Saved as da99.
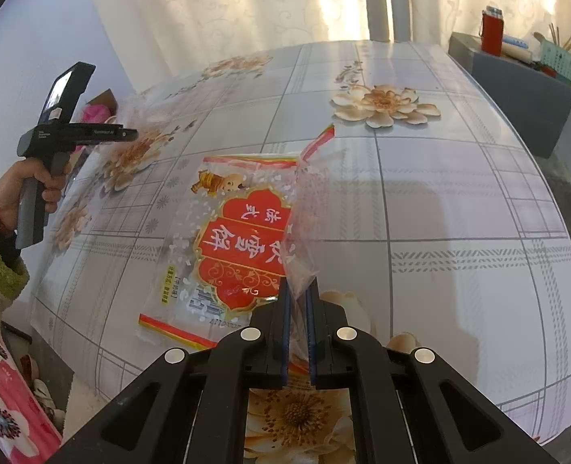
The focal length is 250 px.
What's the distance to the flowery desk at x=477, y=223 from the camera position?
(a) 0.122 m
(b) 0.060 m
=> (a) 0.122 m
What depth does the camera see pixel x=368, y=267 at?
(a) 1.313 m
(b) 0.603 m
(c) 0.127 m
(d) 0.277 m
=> (c) 0.127 m
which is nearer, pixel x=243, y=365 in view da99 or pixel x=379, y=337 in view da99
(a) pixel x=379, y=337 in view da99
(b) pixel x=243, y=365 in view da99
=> (b) pixel x=243, y=365 in view da99
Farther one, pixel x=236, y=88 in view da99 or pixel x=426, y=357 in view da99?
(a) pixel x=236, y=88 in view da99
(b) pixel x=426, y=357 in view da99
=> (a) pixel x=236, y=88 in view da99
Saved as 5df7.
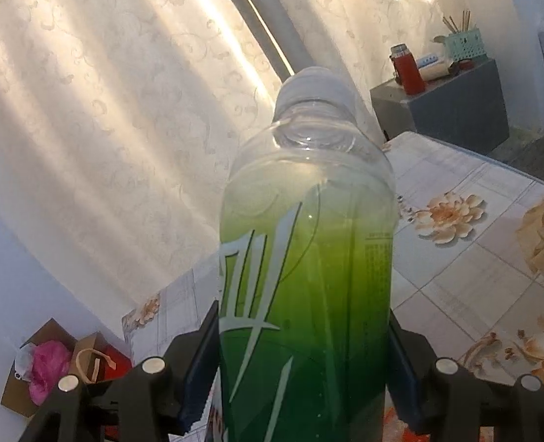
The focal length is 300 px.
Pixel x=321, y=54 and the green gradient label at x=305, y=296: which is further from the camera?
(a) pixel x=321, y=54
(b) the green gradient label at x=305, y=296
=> (a) pixel x=321, y=54
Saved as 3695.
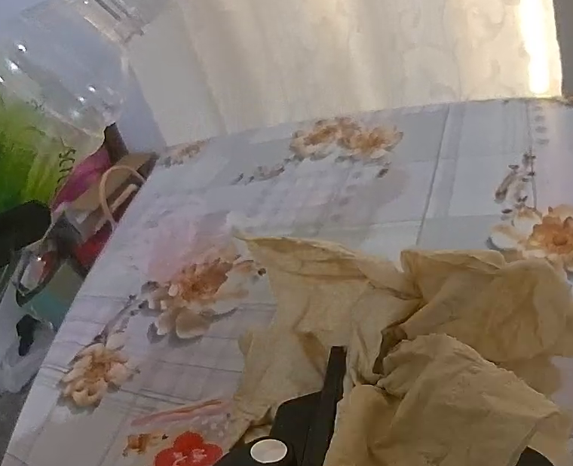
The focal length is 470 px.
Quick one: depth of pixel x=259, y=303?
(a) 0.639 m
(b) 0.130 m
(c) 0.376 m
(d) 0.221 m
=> (c) 0.376 m
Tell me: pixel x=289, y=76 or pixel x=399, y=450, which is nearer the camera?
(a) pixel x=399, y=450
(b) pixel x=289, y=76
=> (a) pixel x=399, y=450
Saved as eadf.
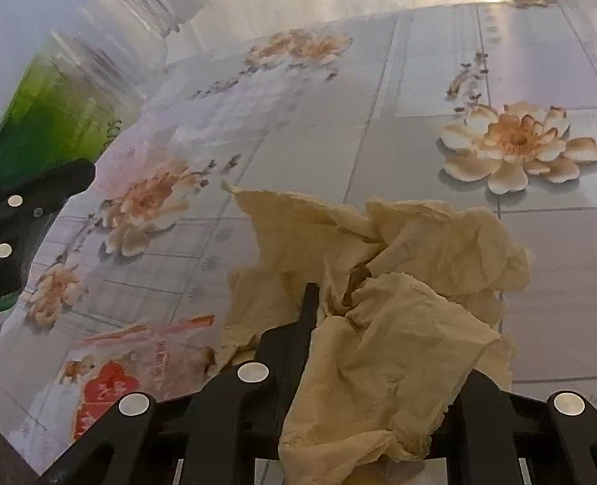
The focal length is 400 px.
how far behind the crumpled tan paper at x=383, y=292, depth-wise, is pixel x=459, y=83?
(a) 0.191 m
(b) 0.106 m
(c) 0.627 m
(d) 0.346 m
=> (a) 0.191 m
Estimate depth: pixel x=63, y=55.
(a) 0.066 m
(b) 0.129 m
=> (b) 0.129 m
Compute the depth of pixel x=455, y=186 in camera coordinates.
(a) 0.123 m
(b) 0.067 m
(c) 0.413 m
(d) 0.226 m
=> (d) 0.226 m
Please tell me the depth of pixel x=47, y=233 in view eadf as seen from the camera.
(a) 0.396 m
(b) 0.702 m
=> (a) 0.396 m
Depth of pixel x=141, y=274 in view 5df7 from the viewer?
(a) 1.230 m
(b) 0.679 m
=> (a) 1.230 m
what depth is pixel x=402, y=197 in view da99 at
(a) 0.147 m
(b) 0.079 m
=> (a) 0.147 m
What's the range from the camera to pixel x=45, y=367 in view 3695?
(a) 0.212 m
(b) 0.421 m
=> (b) 0.421 m
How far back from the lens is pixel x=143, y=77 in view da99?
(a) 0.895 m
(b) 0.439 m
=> (a) 0.895 m
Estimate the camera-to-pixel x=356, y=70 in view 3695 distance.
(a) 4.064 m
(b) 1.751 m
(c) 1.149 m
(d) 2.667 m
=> (c) 1.149 m
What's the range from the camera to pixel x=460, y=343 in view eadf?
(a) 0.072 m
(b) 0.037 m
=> (a) 0.072 m
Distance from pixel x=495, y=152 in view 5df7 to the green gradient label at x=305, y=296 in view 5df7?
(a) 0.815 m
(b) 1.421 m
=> (b) 1.421 m
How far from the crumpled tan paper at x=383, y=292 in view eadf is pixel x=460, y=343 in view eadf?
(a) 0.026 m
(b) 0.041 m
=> (a) 0.026 m
